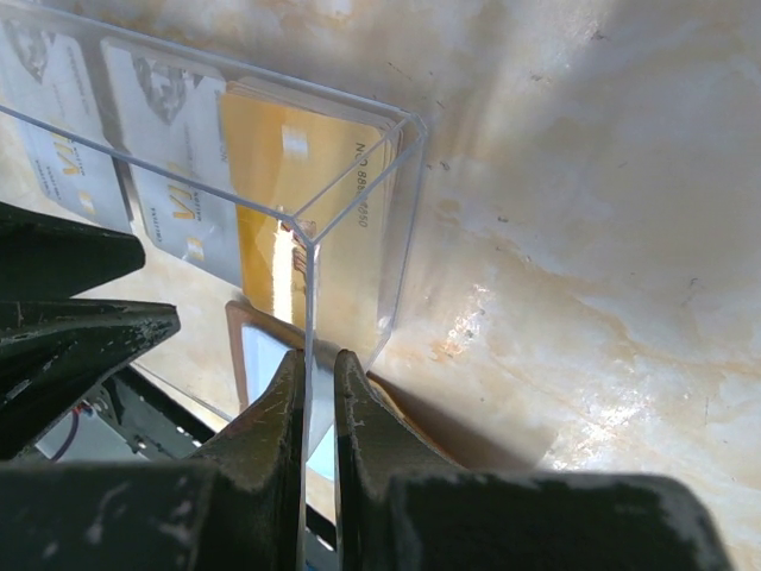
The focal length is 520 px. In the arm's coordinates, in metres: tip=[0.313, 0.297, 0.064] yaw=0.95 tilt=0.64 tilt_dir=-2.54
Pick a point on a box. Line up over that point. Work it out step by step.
Box: pixel (108, 127)
Going straight down, the gripper lands at: (402, 280)
Gap right in the picture ≈ -0.117 m
Gap up in the picture ≈ 0.035 m
Picture right, in the arm's axes = (cos(yaw), sin(yaw)) = (cos(0.95), sin(0.95)) = (0.582, 0.813)
Picture up, in the arm's axes = (-sin(yaw), cos(yaw)) = (-0.813, 0.582)
Move = gap right × picture right + gap up × picture up = -0.117 × (0.582, 0.813) + 0.035 × (-0.813, 0.582) = (-0.097, -0.075) m
Target = tip + move = (0.313, 0.297) + (-0.097, -0.075) = (0.216, 0.222) m
Distance to move = √((-0.097)² + (-0.075)²) = 0.123 m
Lined up to begin with (within 0.02 m)? 0.123 ≥ 0.02, so no
